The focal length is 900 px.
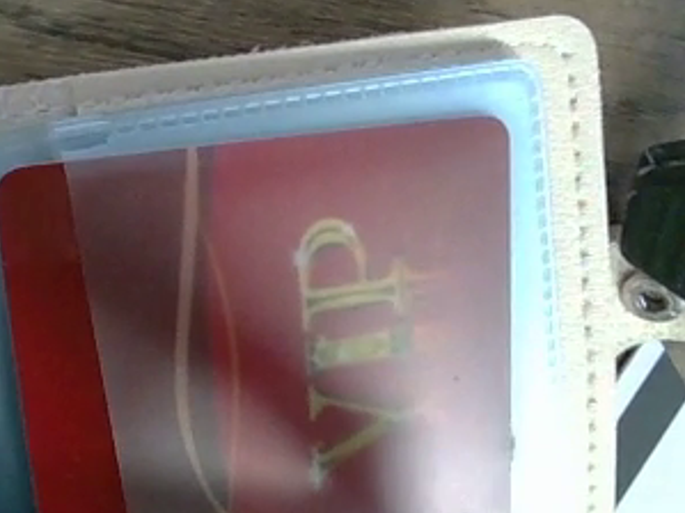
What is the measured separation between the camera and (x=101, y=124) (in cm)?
8.2

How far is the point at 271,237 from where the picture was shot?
3.54 inches

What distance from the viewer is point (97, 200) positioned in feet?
0.269

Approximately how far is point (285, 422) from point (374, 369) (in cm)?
1.1

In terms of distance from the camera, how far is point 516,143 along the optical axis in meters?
0.101

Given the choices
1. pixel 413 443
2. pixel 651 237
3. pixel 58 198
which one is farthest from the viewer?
pixel 651 237

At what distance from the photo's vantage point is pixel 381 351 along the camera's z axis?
0.321 feet

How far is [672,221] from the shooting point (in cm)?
13.4

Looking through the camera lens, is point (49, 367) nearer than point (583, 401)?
Yes

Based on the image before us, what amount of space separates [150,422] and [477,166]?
44mm

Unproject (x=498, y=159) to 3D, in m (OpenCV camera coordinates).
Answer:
(0.016, -0.010, 0.099)

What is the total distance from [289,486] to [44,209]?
0.040 m

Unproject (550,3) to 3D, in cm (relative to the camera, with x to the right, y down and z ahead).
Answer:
(3.0, -3.6, 13.2)

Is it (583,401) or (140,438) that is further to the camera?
(583,401)

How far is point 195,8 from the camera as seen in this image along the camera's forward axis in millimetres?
98

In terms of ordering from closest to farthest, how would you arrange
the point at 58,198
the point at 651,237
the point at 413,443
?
the point at 58,198 → the point at 413,443 → the point at 651,237

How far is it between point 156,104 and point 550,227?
0.048 metres

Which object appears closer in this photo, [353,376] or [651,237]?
[353,376]

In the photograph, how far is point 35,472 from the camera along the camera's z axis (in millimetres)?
84

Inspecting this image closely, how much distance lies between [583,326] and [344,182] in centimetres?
4.1

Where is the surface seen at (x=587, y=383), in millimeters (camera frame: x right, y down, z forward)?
(31, 16, 118)

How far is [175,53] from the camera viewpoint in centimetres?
9.7

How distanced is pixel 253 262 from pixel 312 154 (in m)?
0.012
